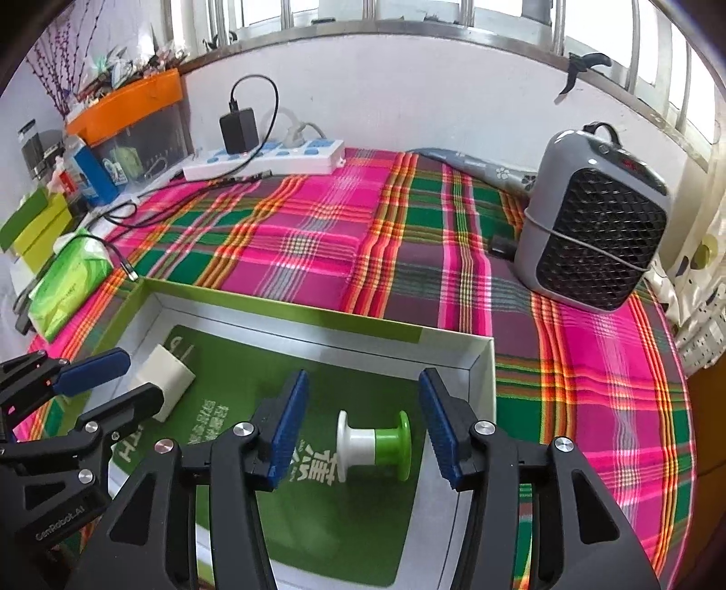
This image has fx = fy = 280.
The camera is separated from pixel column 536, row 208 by 16 cm.
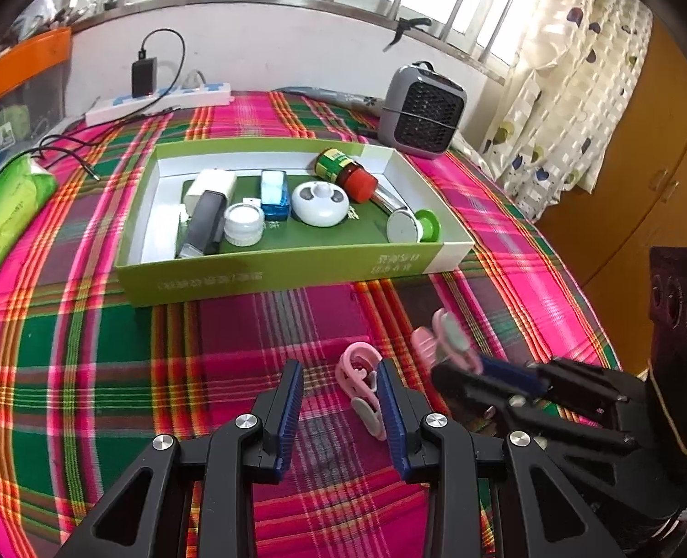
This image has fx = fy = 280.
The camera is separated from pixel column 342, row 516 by 10 cm.
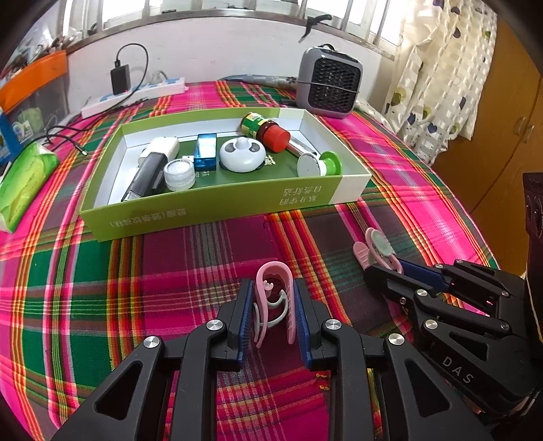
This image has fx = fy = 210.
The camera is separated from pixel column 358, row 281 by 14 cm.
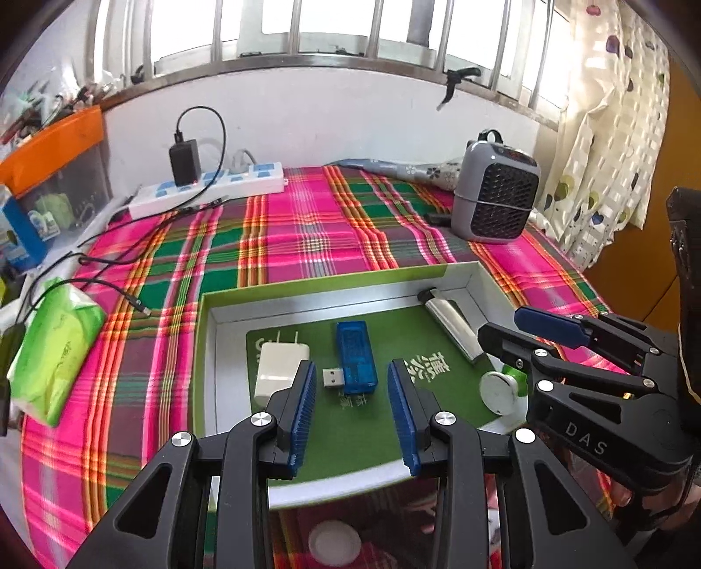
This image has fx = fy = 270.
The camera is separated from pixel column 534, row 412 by 8 cm.
